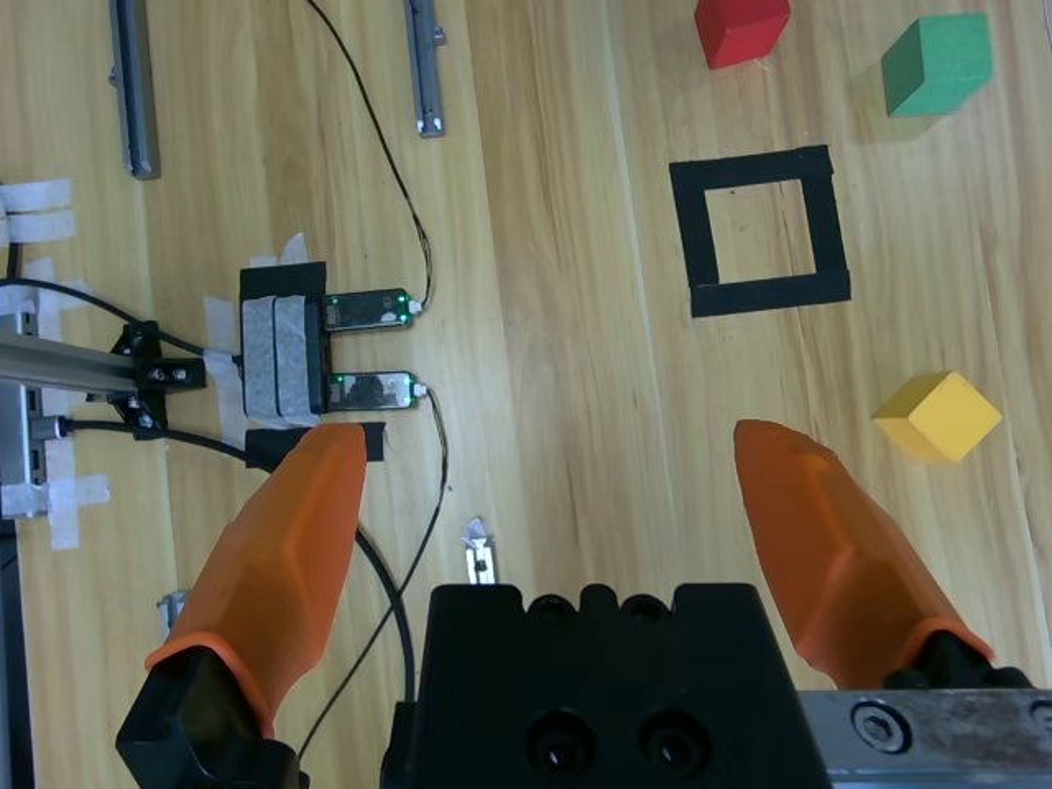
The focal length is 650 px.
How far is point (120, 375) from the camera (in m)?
0.379
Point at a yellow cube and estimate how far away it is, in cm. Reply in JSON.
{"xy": [937, 418], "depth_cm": 36.1}
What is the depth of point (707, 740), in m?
0.065
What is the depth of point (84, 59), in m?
0.423
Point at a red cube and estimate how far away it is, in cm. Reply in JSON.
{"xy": [740, 32], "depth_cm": 38.0}
